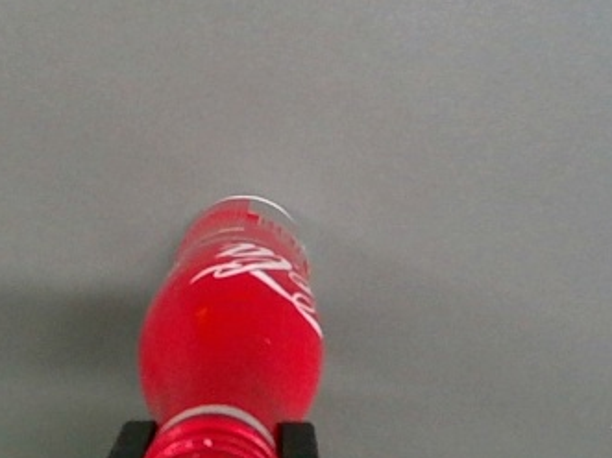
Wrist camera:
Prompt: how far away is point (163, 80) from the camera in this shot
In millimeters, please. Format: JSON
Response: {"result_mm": 285}

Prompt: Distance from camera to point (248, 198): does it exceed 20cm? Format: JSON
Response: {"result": true}

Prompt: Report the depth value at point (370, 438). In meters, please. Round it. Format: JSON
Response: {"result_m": 0.33}

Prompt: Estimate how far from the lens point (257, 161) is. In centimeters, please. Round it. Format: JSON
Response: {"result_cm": 29}

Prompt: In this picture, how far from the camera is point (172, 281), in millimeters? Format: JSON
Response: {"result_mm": 186}

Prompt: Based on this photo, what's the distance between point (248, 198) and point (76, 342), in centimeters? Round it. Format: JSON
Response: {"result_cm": 10}

